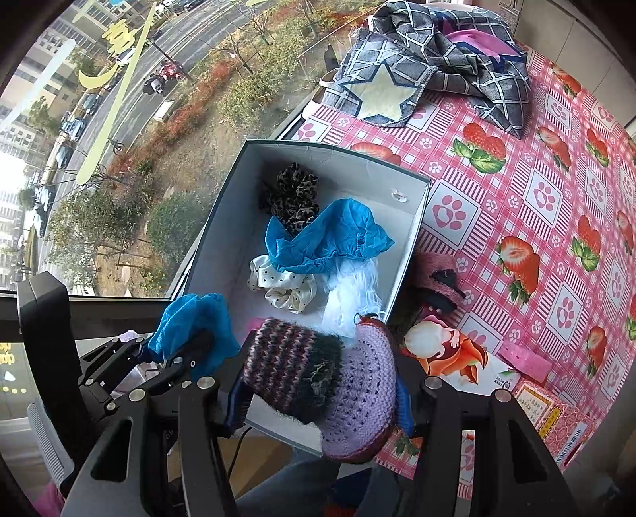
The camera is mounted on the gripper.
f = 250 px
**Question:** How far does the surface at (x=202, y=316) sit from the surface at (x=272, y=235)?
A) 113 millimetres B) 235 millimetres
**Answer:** A)

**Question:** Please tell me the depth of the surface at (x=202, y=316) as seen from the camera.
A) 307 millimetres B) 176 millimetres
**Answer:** B)

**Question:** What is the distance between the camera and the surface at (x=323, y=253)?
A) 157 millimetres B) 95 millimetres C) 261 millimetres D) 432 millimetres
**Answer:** C)

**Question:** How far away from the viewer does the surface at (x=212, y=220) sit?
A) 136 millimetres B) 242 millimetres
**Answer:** B)

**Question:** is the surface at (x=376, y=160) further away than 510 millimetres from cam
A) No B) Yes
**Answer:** A)

